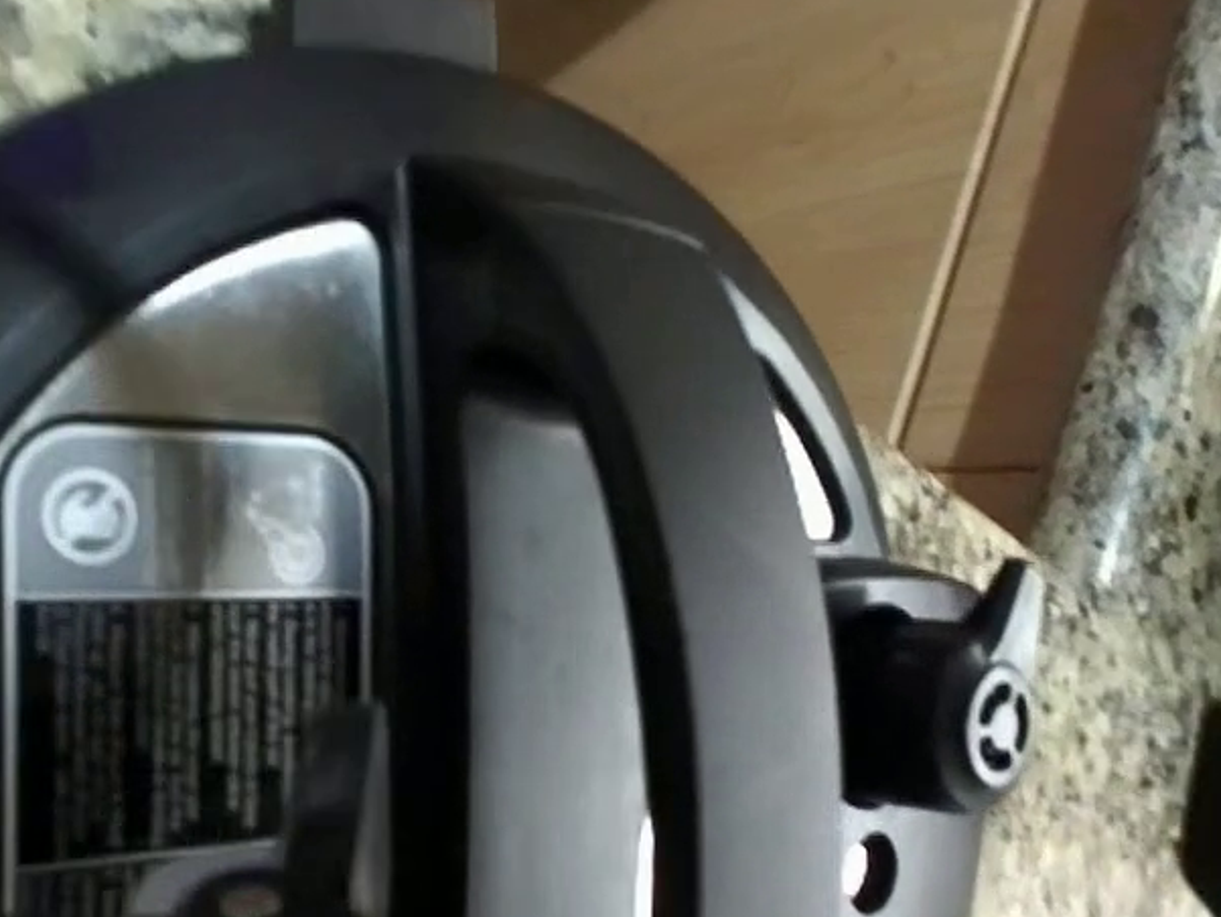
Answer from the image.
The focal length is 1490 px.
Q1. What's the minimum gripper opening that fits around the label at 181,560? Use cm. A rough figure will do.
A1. 4cm.

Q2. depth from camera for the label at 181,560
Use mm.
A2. 179mm.

